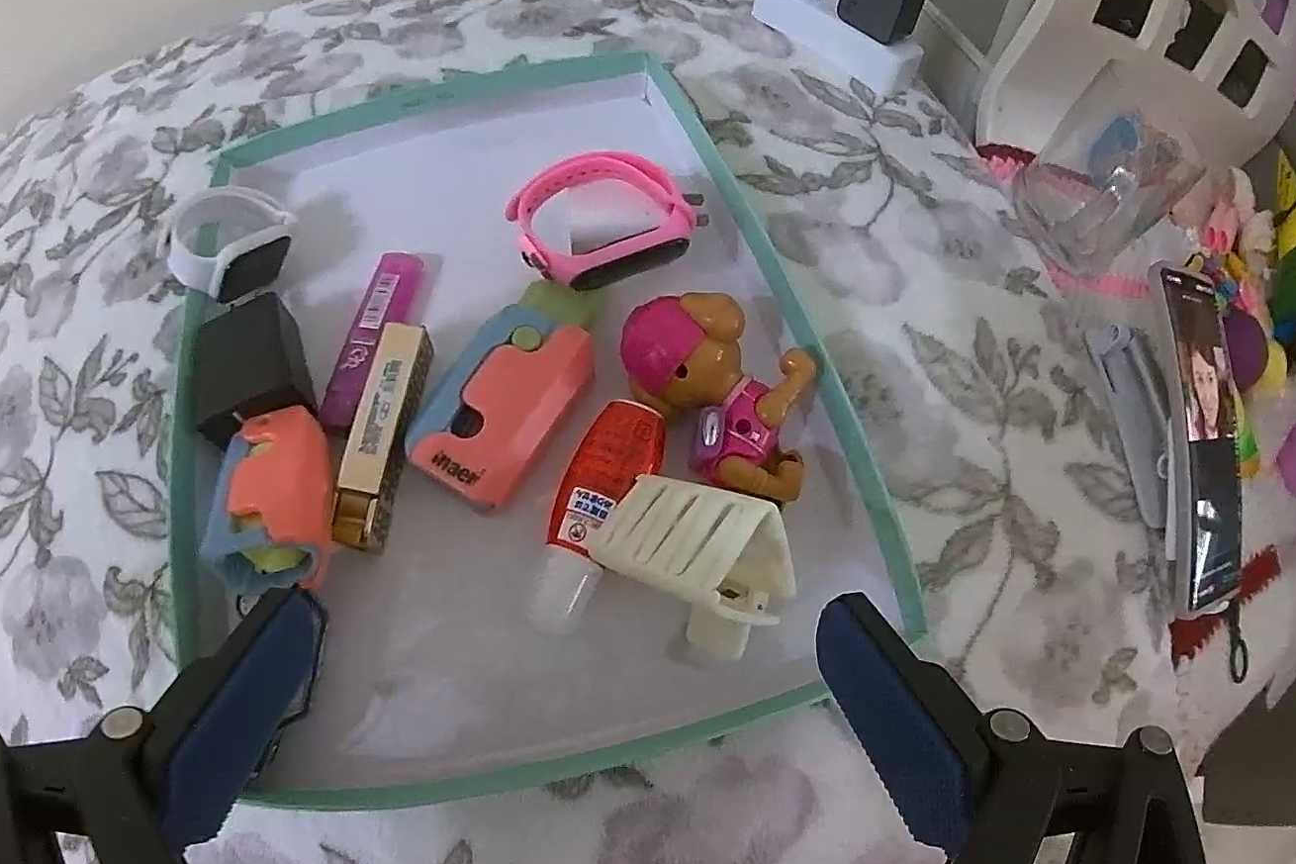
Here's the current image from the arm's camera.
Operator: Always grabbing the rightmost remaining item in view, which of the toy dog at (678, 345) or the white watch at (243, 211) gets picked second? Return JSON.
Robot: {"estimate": "the white watch"}
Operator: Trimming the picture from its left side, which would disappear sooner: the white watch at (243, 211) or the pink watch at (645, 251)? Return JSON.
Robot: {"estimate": "the white watch"}
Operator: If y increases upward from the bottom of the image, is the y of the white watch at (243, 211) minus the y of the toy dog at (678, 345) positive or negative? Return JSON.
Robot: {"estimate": "positive"}
